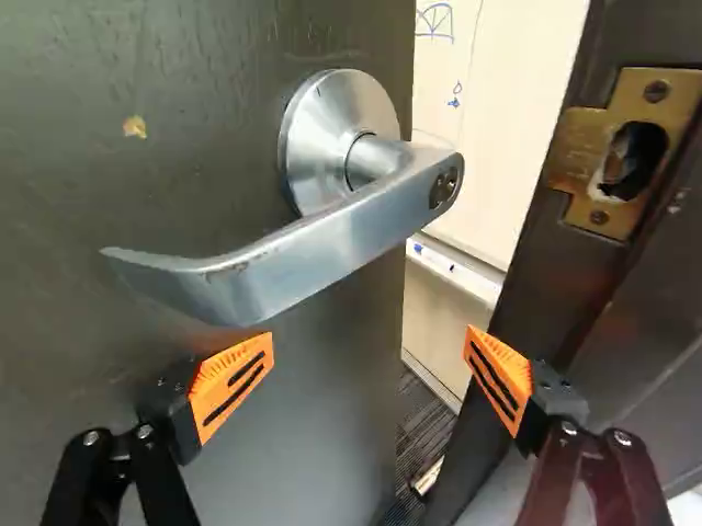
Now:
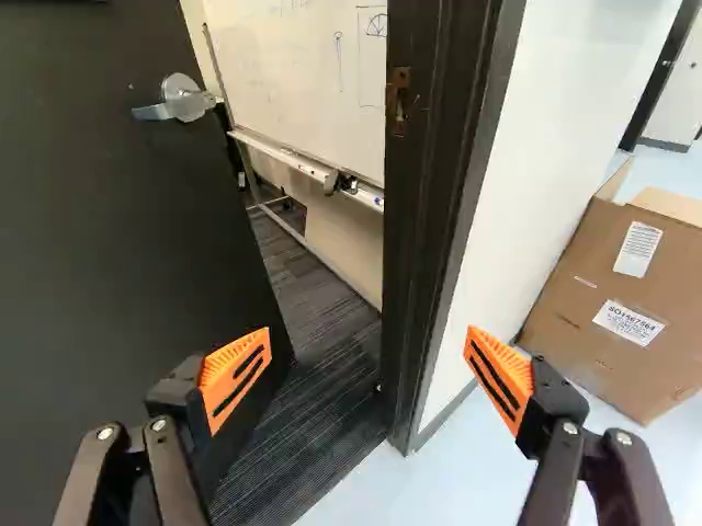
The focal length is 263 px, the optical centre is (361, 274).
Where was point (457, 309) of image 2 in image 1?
hidden
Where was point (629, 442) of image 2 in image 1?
on the gripper
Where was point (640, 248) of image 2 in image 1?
out of view
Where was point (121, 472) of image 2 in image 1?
on the gripper
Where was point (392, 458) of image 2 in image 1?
out of view
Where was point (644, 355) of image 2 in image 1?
out of view
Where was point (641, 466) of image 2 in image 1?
on the gripper
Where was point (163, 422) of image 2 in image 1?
on the gripper
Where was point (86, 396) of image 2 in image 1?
out of view
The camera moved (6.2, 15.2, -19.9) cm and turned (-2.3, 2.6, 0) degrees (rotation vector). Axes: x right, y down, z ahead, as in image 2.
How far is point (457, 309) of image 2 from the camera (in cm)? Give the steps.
In image 1: hidden, so can't triangulate
Depth ≈ 50.9 cm
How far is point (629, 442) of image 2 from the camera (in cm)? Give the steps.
In image 1: it moves with the camera, so can't triangulate
Depth ≈ 9.7 cm
